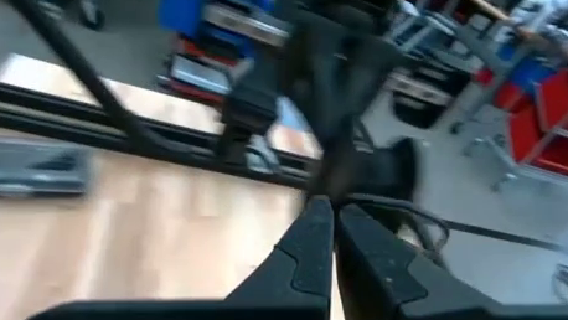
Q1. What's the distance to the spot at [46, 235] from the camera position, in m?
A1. About 0.453 meters from the camera.

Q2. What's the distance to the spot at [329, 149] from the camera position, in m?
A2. 0.203 meters.

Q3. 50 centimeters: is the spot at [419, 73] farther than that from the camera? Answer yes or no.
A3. no

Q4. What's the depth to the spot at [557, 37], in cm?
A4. Somewhere near 285.1 centimeters.

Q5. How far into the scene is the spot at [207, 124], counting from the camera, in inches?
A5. Close to 28.7 inches.

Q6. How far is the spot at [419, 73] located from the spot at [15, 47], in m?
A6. About 2.100 meters.

